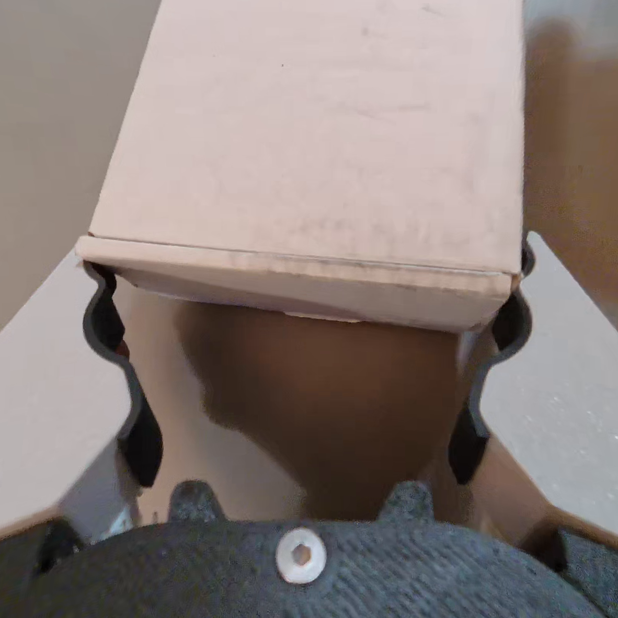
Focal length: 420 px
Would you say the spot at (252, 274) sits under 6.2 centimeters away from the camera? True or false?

false

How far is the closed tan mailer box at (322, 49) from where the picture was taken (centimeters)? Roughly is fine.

11 centimeters

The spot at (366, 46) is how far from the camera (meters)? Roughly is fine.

0.11 meters

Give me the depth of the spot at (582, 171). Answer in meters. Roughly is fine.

0.16 meters

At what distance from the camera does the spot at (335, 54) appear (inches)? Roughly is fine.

4 inches

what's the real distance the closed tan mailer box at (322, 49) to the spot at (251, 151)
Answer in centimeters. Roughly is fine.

4 centimeters

